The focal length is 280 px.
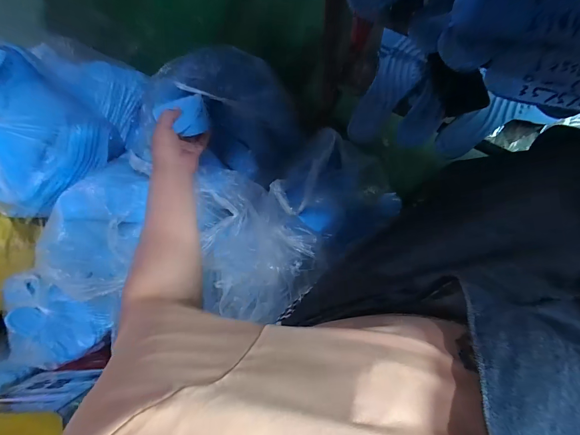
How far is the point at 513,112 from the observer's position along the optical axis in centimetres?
49.0

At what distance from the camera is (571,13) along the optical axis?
0.956 feet

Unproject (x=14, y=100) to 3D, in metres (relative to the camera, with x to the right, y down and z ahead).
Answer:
(-0.581, -0.247, 0.582)

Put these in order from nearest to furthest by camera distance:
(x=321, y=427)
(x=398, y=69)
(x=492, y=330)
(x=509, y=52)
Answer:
1. (x=321, y=427)
2. (x=492, y=330)
3. (x=509, y=52)
4. (x=398, y=69)

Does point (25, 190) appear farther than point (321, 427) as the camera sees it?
Yes

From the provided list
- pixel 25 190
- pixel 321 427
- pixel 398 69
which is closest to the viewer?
pixel 321 427

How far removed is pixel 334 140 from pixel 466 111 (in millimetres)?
239

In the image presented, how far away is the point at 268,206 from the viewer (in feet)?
1.908

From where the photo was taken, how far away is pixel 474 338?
187mm

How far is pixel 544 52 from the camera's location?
12.10 inches

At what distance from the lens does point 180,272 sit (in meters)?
0.354

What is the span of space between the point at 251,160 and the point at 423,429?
587 mm

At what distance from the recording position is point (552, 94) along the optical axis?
30.7cm

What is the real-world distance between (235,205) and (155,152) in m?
0.227

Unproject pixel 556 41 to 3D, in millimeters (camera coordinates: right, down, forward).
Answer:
(291, -192, 302)

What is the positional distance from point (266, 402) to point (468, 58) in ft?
1.357

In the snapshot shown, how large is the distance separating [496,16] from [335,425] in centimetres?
43.1

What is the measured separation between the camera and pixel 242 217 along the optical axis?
1.921 ft

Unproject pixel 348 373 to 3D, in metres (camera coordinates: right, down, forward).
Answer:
(0.036, 0.096, 0.171)

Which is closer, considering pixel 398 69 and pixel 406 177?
pixel 398 69

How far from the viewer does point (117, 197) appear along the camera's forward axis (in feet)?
1.875

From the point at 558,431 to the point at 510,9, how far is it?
0.396 m

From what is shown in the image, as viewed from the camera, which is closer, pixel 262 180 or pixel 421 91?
pixel 421 91
